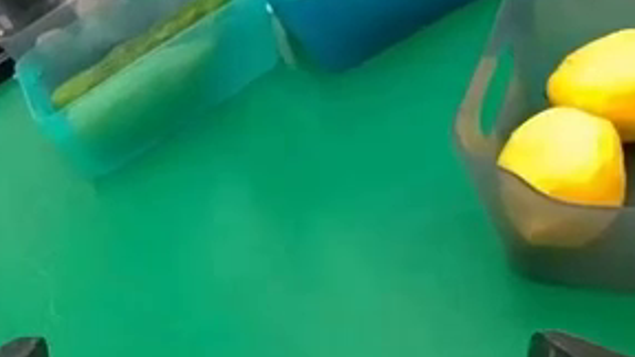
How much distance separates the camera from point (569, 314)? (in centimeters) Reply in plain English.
Seen from the camera, point (569, 314) lies at a depth of 32.9 centimeters.

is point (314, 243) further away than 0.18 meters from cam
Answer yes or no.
Yes

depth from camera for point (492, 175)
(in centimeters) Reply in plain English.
The z-distance from the camera to point (492, 175) is 30.9 centimeters.

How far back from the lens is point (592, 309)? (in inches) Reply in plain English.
In this image, the depth of point (592, 309) is roughly 12.9 inches.

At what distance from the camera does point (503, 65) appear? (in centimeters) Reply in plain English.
From where the picture was taken, point (503, 65) is about 36.4 centimeters away.

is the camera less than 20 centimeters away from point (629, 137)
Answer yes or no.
No

